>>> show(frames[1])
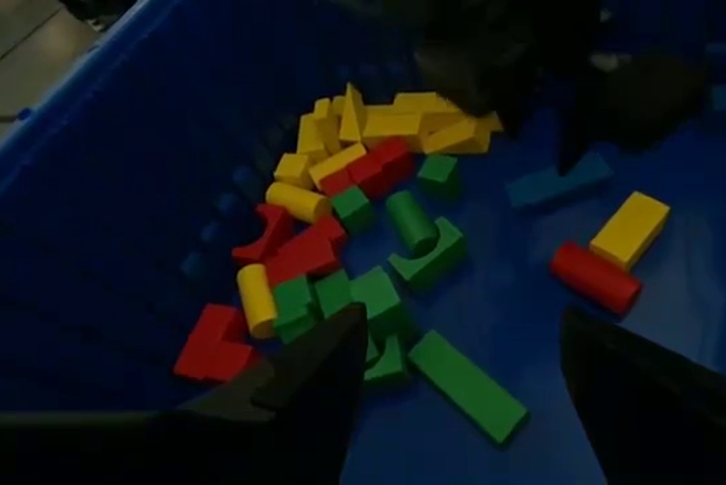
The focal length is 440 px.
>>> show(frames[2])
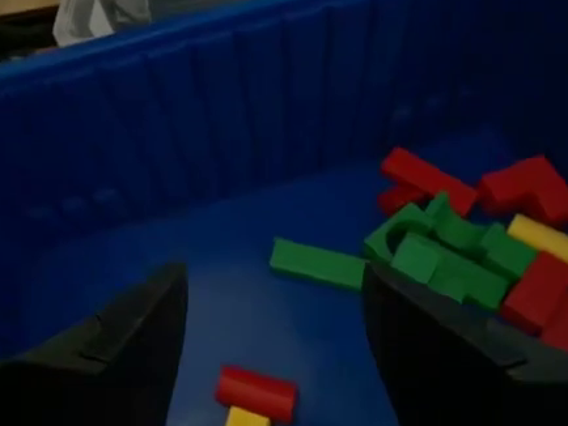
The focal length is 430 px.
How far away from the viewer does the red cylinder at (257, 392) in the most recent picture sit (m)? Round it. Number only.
0.32
